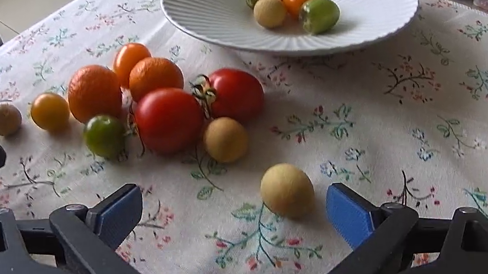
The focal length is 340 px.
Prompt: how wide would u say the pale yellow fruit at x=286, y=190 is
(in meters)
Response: Roughly 0.026 m

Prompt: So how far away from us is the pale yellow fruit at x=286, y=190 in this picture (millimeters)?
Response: Roughly 156 mm

